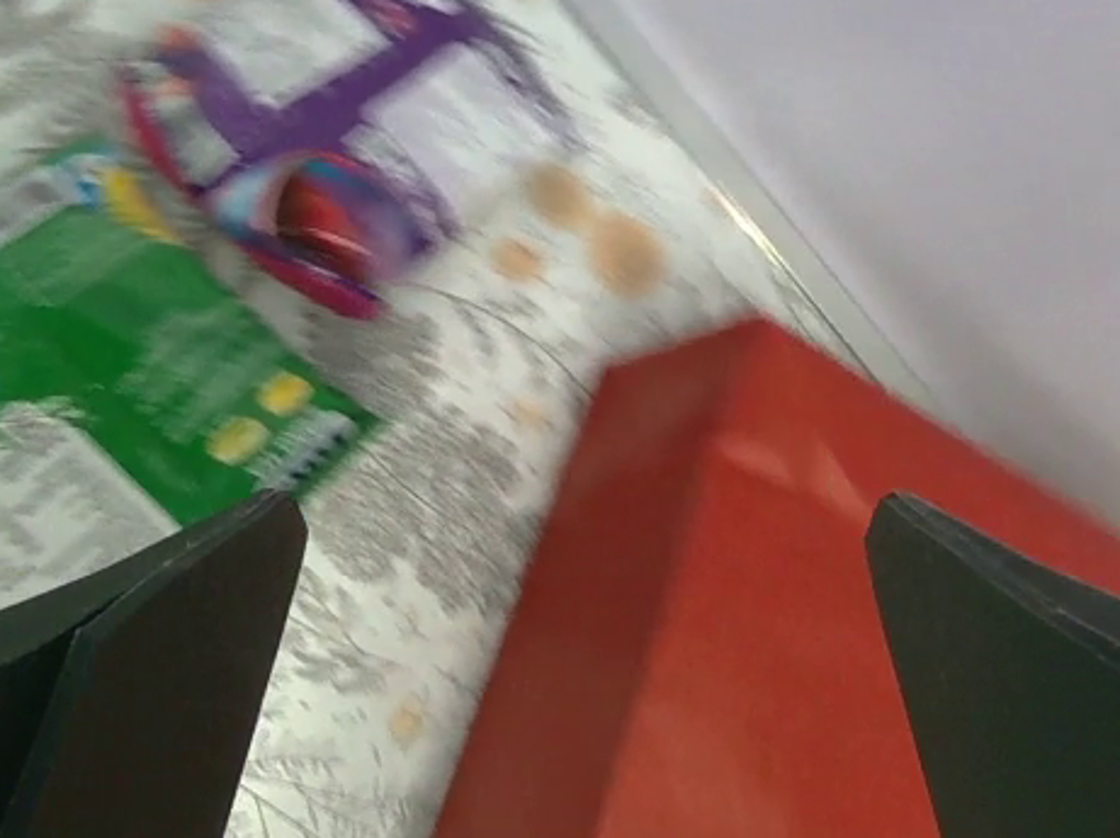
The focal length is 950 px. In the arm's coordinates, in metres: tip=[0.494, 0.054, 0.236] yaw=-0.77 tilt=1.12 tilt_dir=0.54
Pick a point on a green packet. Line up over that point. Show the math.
Green packet: pixel (105, 399)
Where the gripper would land: (296, 543)
Error right in the picture ≈ -0.067 m
Error up in the picture ≈ 0.043 m
Picture right, in the arm's axes = (cos(yaw), sin(yaw)) = (cos(-0.77), sin(-0.77)) = (0.718, -0.696)
Picture up, in the arm's axes = (-sin(yaw), cos(yaw)) = (0.696, 0.718)
Move = error right · picture right + error up · picture up = -0.067 · (0.718, -0.696) + 0.043 · (0.696, 0.718) = (-0.018, 0.078) m
Goal = tip + move = (0.494, 0.054) + (-0.018, 0.078) = (0.476, 0.132) m
Length of the move = √((-0.018)² + 0.078²) = 0.080 m
Lined up already (within 0.02 m)? 0.080 ≥ 0.02, so no
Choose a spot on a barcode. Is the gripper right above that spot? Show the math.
Barcode: pixel (8, 212)
Where the gripper would land: (296, 543)
Error right in the picture ≈ -0.100 m
Error up in the picture ≈ 0.101 m
Picture right, in the arm's axes = (cos(yaw), sin(yaw)) = (cos(-0.77), sin(-0.77)) = (0.718, -0.696)
Picture up, in the arm's axes = (-sin(yaw), cos(yaw)) = (0.696, 0.718)
Move = error right · picture right + error up · picture up = -0.100 · (0.718, -0.696) + 0.101 · (0.696, 0.718) = (-0.002, 0.142) m
Goal = tip + move = (0.494, 0.054) + (-0.002, 0.142) = (0.492, 0.196) m
Length of the move = √((-0.002)² + 0.142²) = 0.142 m
Lined up (within 0.02 m)? 0.142 ≥ 0.02, so no
